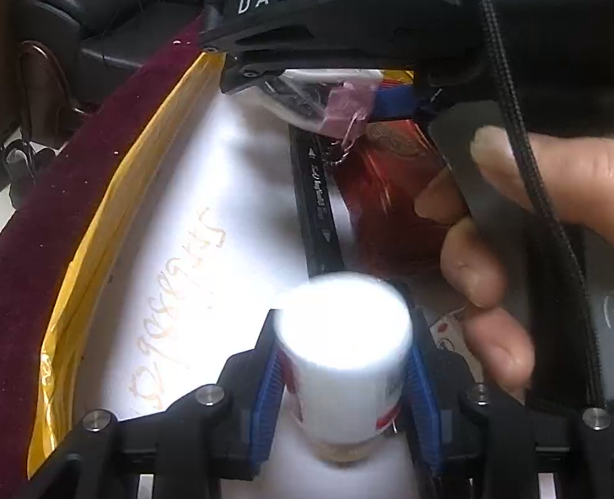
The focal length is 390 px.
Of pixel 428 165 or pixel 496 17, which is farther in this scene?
pixel 428 165

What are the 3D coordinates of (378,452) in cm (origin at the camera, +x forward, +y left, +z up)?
(13.8, -2.6, -8.1)

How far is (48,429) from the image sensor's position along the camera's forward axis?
75mm

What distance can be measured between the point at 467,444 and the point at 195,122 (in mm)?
206

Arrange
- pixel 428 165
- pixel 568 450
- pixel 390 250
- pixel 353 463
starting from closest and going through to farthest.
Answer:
pixel 568 450
pixel 353 463
pixel 390 250
pixel 428 165

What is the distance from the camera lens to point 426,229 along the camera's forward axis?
18.0 centimetres

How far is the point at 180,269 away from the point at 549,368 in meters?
0.137

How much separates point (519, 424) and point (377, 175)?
0.149 meters

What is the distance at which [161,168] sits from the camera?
0.182 metres

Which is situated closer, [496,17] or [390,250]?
[496,17]

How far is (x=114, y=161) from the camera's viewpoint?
0.591ft

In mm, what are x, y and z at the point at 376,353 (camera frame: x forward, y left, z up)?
(85, -15, -24)

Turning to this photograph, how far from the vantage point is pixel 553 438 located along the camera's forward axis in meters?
0.059

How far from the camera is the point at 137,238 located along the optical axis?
0.156m

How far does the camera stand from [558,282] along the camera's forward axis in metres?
0.079

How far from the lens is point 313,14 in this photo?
76 mm

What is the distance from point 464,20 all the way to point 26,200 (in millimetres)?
193

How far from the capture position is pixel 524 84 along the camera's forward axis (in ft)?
0.233

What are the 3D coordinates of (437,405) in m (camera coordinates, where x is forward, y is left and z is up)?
(0.071, -0.026, -0.032)

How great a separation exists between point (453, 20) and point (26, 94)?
1354mm

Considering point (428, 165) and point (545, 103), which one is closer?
point (545, 103)

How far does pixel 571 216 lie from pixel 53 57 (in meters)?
1.227

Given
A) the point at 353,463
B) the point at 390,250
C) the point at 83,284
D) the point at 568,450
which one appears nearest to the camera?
the point at 568,450
